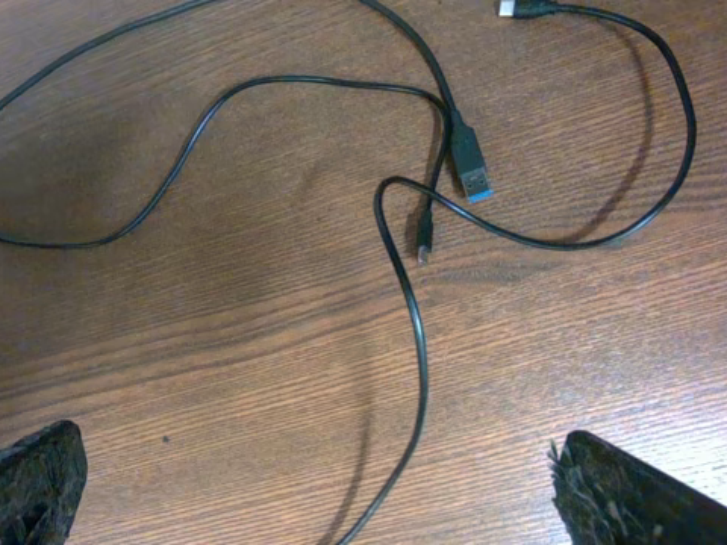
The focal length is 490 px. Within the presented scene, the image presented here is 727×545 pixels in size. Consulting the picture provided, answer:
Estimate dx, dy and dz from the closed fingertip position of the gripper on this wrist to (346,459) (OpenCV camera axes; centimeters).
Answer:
(-0.1, 5.8, 15.0)

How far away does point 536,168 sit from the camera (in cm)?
25.8

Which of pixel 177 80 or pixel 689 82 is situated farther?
pixel 177 80

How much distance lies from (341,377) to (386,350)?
0.027 meters

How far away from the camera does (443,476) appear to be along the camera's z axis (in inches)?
9.42

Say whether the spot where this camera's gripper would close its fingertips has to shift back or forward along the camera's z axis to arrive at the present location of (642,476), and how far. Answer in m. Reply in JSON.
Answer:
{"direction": "back", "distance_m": 0.018}

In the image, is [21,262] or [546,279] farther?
[21,262]

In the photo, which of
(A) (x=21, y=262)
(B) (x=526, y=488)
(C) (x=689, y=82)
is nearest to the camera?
(B) (x=526, y=488)

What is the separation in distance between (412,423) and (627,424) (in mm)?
98

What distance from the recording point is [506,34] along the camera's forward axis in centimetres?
27.1

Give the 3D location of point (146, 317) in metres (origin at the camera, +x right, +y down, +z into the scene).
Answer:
(-0.121, 0.025, 0.266)

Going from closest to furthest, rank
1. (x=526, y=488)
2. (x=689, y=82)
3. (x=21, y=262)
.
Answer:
(x=526, y=488), (x=689, y=82), (x=21, y=262)

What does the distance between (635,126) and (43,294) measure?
13.23 inches

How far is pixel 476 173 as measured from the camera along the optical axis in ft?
0.818

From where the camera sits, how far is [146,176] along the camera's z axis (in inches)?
10.99

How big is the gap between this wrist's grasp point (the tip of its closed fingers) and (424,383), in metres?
0.155

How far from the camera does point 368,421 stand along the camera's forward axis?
0.246 m

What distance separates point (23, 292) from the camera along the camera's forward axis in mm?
275

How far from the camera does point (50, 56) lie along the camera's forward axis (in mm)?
299

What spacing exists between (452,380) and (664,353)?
3.86 inches

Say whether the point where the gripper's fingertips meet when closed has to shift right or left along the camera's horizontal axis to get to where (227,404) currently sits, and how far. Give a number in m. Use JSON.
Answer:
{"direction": "left", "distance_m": 0.064}

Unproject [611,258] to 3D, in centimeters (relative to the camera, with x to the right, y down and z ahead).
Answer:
(12.0, -0.7, 24.8)

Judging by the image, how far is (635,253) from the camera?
0.247 metres

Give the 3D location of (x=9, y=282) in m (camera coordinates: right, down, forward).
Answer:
(-0.211, 0.006, 0.277)

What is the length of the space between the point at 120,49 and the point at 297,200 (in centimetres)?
15.6

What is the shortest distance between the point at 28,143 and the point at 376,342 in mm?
249
